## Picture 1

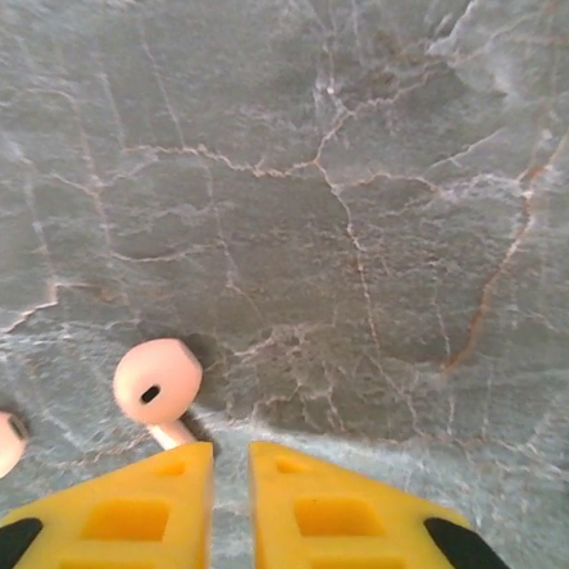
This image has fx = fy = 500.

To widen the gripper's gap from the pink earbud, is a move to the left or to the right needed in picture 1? Right.
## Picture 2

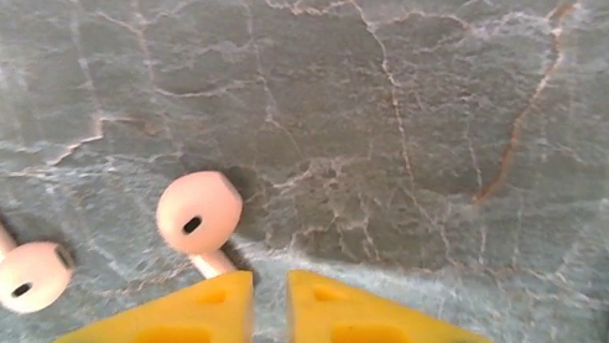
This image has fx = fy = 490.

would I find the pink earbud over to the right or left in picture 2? Left.
